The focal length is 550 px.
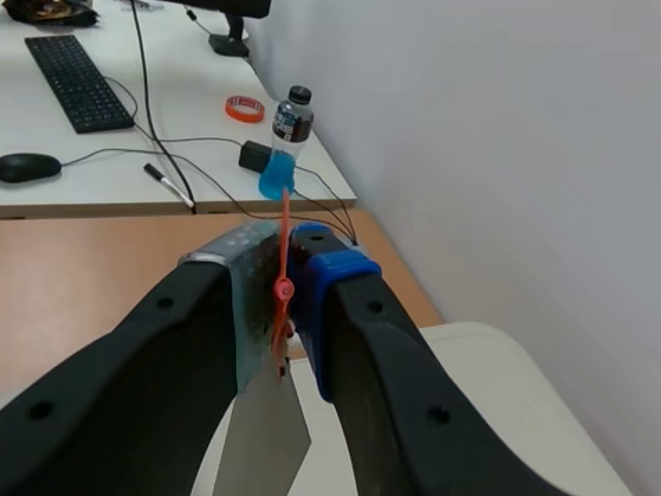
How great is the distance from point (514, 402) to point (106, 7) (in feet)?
5.03

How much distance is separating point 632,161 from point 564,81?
146 mm

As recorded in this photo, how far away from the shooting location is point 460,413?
0.07 m

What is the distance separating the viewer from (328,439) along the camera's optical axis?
47.4 centimetres

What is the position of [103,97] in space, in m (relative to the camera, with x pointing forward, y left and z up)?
(1.141, 0.481, 0.318)

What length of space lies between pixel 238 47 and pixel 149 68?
11.64 inches

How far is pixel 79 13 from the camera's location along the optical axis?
1378mm

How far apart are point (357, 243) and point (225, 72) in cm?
67.8

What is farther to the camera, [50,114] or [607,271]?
[50,114]

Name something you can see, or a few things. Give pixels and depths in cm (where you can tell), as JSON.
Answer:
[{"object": "keyboard", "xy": [78, 81], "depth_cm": 116.4}, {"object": "plate", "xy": [260, 455]}, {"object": "bottle", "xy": [286, 150], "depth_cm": 102.4}]

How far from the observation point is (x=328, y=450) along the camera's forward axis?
1.533 feet

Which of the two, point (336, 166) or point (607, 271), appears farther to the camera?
point (336, 166)

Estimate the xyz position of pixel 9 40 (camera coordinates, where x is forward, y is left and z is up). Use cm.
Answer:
(123.9, 74.5, 48.0)

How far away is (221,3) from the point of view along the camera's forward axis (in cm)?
125.1

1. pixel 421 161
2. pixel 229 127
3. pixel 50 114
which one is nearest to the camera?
pixel 421 161

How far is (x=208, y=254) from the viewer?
106 millimetres

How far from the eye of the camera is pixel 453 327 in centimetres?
61.8

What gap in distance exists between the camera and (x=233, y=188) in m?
1.05
